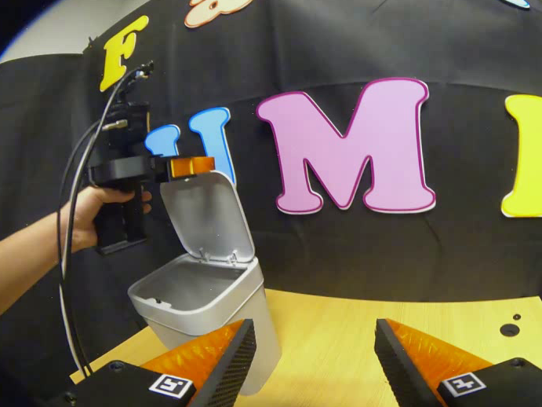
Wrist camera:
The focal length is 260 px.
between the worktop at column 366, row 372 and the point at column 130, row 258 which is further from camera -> the point at column 130, row 258
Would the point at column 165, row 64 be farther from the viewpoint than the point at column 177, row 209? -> yes
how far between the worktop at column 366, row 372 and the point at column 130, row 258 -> approx. 893 mm
